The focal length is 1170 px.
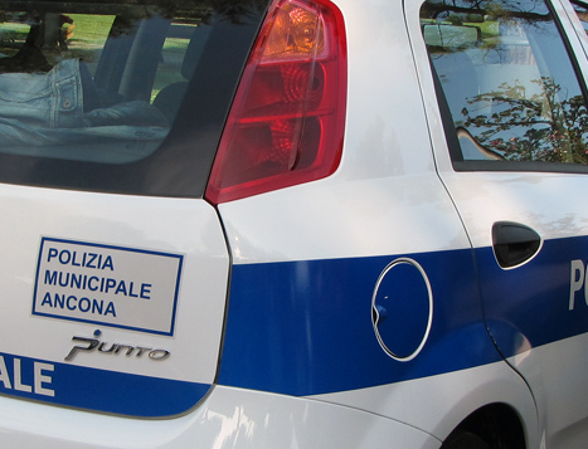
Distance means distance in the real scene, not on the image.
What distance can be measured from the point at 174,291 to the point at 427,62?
0.86 metres

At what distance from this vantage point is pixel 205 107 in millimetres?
2162

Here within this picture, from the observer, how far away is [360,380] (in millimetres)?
2087

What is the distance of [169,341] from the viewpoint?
6.57 ft

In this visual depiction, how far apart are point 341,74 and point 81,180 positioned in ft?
1.79

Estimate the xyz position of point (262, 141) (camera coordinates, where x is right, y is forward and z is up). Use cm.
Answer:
(-6, 215, 15)

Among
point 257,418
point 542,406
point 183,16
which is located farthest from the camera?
point 542,406

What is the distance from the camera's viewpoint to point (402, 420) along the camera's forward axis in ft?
7.10

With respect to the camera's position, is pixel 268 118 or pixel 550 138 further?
pixel 550 138

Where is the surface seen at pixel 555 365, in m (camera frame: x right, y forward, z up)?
(0.62, 2.80, -0.33)

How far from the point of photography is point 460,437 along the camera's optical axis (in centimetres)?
242

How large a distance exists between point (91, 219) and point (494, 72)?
1240 millimetres

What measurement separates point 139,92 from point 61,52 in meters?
0.25

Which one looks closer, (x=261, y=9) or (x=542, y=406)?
(x=261, y=9)

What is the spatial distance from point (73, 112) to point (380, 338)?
750mm

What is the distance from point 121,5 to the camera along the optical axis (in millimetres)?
2413

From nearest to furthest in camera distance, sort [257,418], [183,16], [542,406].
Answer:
[257,418], [183,16], [542,406]

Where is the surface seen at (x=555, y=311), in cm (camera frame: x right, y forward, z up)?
(61, 277, -20)

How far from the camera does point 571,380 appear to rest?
2899 millimetres

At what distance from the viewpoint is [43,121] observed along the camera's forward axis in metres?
2.31

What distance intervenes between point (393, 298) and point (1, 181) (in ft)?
2.50

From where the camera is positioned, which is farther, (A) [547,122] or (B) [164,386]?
(A) [547,122]

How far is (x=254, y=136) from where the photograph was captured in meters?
2.14
